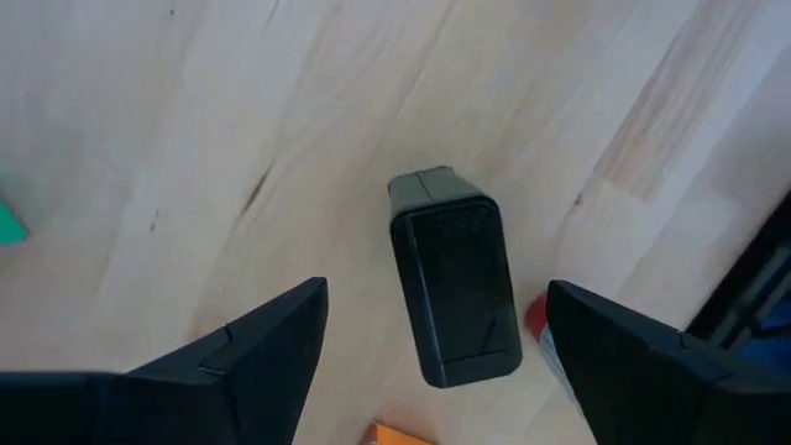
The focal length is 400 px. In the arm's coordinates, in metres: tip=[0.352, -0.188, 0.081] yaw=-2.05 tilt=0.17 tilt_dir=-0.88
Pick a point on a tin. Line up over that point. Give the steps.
Tin: pixel (455, 291)
Where the gripper would land: (434, 290)
Gap right in the image ≈ 0.006 m
Gap up in the image ≈ -0.001 m
Image right, in the arm's axes = (cos(yaw), sin(yaw)) = (cos(-2.05), sin(-2.05)) = (-0.461, -0.887)
Image up, in the arm's axes = (-sin(yaw), cos(yaw)) = (0.887, -0.461)
Move = gap right × image right + gap up × image up = 0.006 × (-0.461, -0.887) + (-0.001) × (0.887, -0.461) = (-0.004, -0.005) m
Target = tip + move = (0.352, -0.188) + (-0.004, -0.005) = (0.348, -0.193) m
Distance to move = √((-0.004)² + (-0.005)²) = 0.006 m
Lined up to begin with (within 0.02 m)? 0.006 < 0.02, so yes
